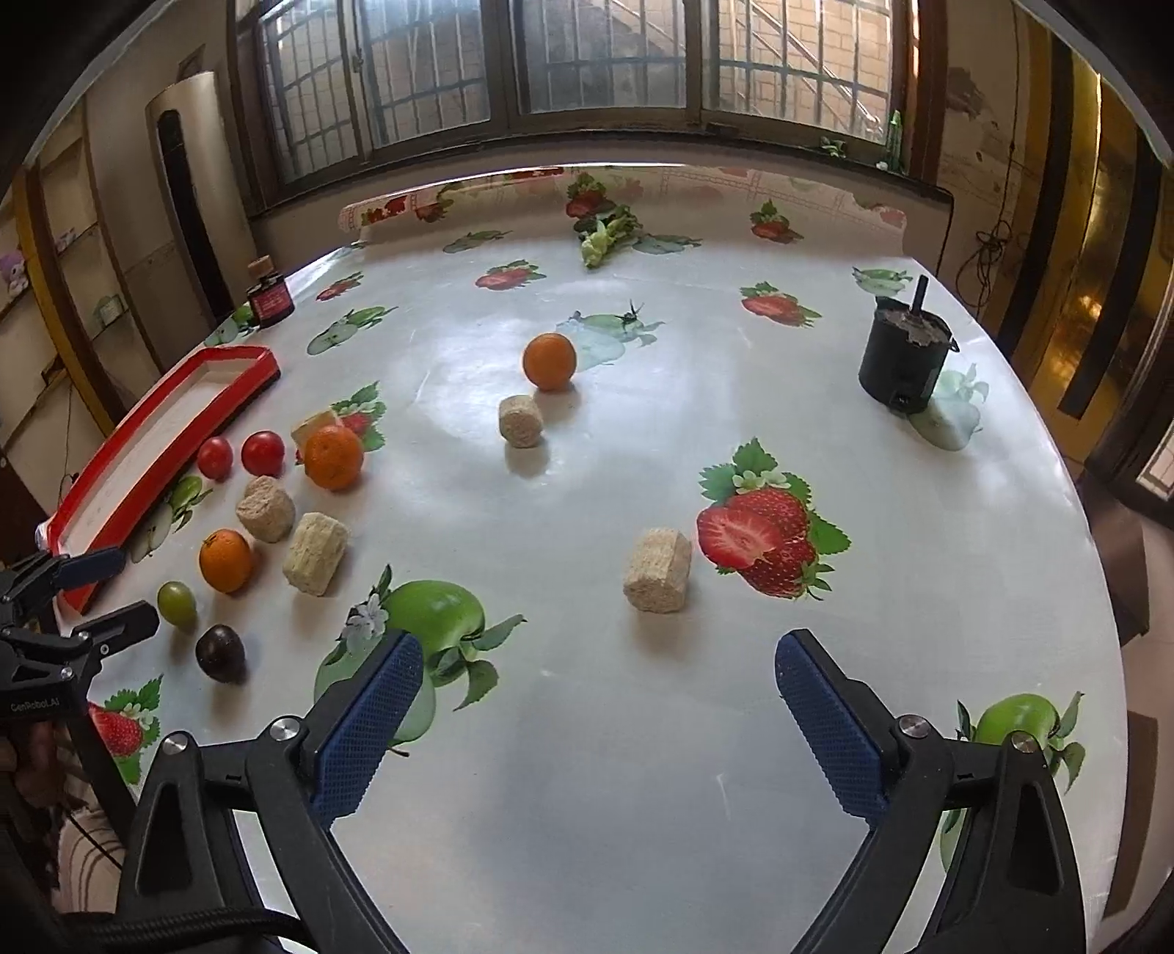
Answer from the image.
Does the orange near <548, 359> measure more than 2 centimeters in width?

Yes.

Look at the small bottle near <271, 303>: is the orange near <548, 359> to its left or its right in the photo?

Right.

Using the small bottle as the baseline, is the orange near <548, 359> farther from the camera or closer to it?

Closer.

